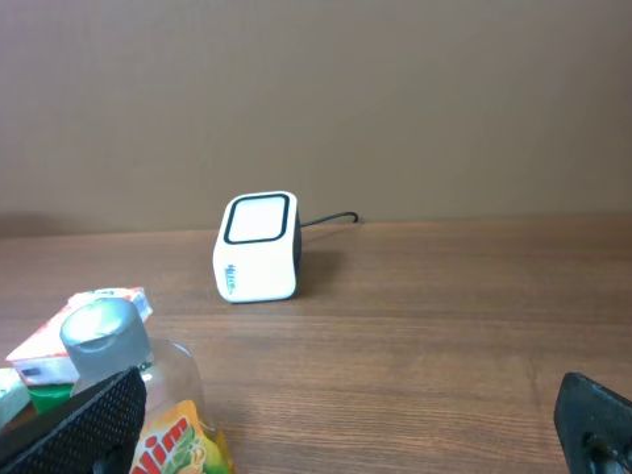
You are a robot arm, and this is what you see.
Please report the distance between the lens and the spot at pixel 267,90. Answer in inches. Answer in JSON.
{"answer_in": 22.9}
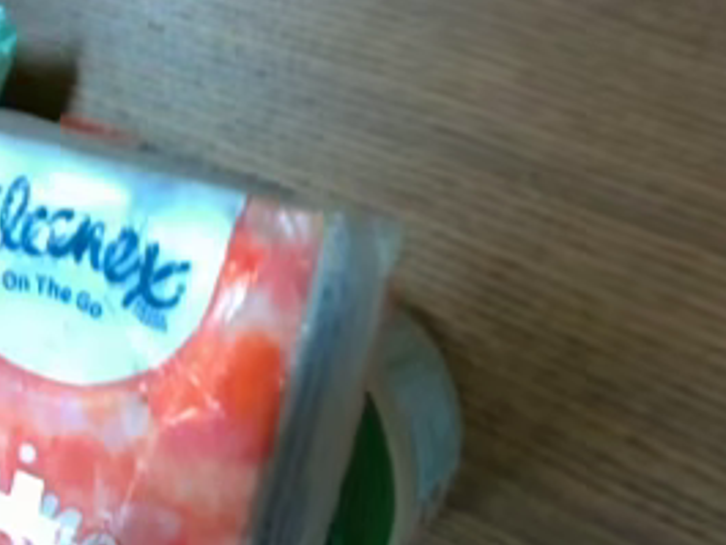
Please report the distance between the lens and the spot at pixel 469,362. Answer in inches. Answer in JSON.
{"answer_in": 7.6}
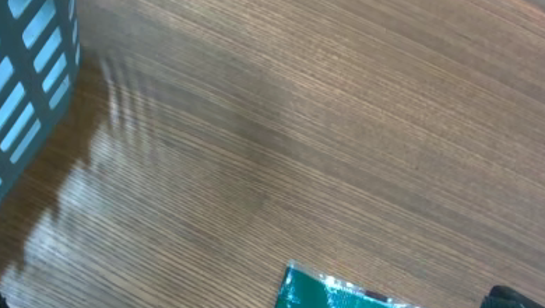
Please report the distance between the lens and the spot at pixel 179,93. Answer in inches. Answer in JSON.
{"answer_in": 12.8}
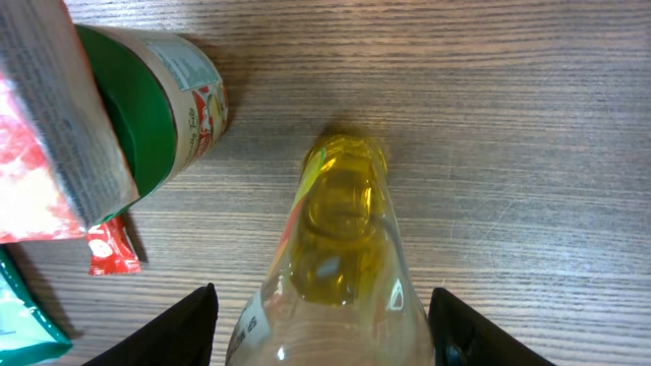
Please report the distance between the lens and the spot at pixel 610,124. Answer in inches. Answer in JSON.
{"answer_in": 6.4}
